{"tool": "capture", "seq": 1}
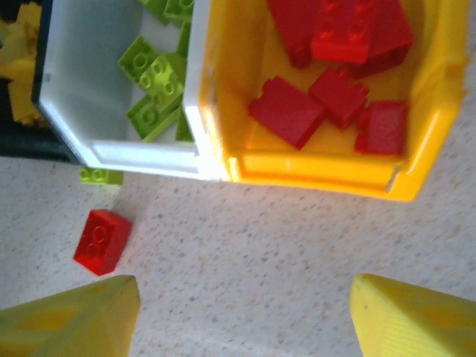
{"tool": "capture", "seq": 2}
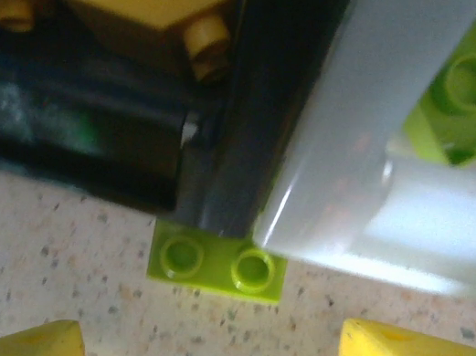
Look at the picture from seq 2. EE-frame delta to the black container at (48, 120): 2.8 cm to the left / 5.8 cm up / 0.7 cm back.
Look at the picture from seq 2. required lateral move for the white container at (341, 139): Right.
